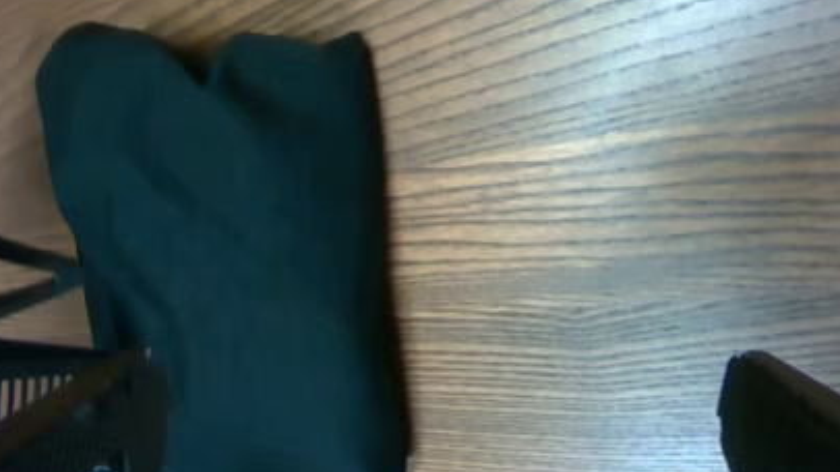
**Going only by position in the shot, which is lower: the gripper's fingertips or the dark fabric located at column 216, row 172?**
The gripper's fingertips

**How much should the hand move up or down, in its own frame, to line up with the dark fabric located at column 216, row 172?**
8.5 centimeters down

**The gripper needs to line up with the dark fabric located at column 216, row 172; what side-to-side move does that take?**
11.6 centimeters to the left

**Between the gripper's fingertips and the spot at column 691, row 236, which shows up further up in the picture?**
The spot at column 691, row 236

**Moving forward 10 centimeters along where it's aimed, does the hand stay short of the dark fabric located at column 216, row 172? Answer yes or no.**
Yes

